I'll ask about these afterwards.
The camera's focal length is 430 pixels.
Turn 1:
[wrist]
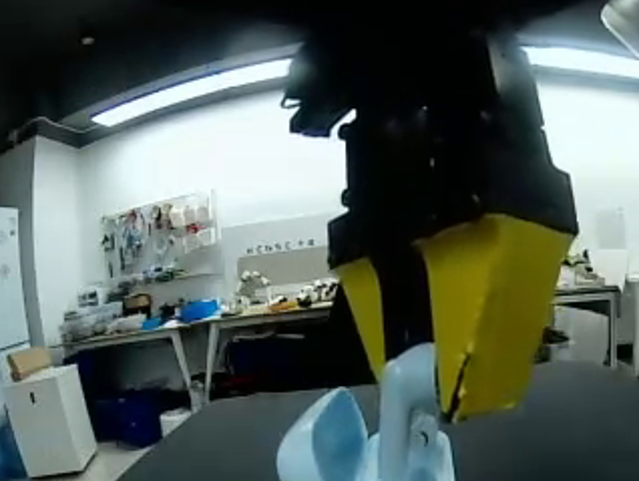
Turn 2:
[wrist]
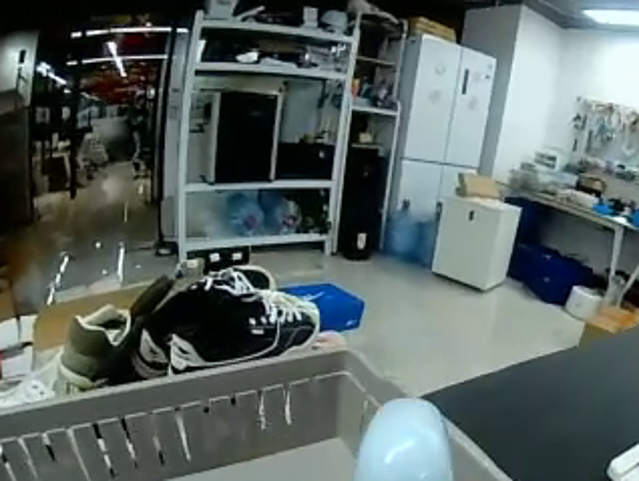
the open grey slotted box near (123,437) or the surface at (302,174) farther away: the surface at (302,174)
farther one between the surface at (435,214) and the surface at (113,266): the surface at (435,214)
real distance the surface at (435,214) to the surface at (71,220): 3.63 m
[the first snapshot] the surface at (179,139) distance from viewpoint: 3.50 m
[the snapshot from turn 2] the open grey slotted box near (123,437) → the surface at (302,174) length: 3.03 m
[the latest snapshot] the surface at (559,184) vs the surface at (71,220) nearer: the surface at (559,184)
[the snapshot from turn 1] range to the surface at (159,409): 2.58 m
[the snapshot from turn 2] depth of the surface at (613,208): 2.80 m
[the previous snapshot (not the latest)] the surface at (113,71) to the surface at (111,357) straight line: 2.28 m
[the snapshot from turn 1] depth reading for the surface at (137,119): 3.61 m
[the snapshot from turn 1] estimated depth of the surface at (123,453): 2.33 m
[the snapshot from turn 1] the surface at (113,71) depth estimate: 2.91 m
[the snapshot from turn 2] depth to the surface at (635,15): 2.30 m
